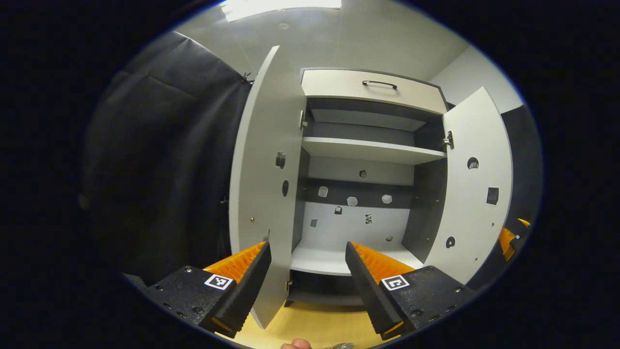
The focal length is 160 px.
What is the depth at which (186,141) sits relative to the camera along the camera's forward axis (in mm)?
435

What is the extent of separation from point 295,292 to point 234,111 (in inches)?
39.41

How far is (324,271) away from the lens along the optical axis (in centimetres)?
38.8

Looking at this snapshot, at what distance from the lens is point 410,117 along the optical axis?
436mm

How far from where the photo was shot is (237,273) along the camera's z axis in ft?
0.258

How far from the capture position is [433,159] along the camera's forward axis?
1.353 feet

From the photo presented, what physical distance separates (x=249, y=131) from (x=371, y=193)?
578mm

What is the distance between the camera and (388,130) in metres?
0.605

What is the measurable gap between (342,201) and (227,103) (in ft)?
2.592

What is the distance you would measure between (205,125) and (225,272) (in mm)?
678

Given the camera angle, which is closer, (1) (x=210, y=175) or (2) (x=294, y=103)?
(2) (x=294, y=103)

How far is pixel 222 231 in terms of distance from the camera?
2.235 feet

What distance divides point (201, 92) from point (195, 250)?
78.5 cm

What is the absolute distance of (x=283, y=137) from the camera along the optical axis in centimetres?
28.4

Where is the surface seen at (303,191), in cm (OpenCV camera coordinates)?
(-2.4, 6.3, 60.4)

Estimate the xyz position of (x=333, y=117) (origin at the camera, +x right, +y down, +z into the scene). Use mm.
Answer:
(95, -276, 584)

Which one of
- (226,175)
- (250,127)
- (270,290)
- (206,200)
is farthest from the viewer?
(226,175)

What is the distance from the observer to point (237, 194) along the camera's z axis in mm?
159

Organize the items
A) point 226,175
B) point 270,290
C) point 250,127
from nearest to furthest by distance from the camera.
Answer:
point 250,127
point 270,290
point 226,175

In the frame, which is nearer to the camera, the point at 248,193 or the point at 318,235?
the point at 248,193

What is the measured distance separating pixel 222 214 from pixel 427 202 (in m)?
0.923

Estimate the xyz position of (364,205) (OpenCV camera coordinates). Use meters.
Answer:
(0.232, 0.138, 0.622)
